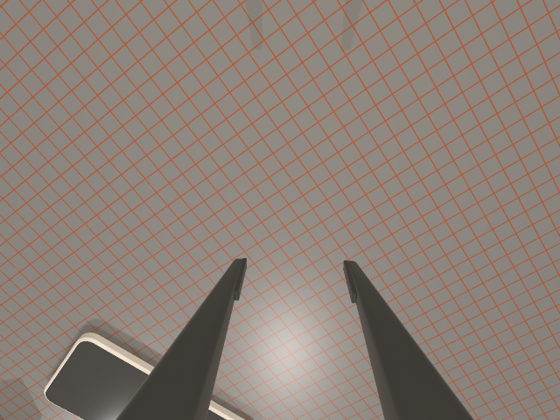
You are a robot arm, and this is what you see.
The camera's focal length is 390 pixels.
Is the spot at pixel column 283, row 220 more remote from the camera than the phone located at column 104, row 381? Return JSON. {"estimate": false}
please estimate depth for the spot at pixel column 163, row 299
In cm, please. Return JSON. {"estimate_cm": 26.2}
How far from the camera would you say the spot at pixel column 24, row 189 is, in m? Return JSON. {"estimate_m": 0.238}
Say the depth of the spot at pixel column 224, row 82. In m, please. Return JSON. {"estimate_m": 0.212}
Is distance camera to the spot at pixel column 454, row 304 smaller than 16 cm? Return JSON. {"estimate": false}
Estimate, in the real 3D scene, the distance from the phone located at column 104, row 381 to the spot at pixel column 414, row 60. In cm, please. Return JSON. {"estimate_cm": 29.0}
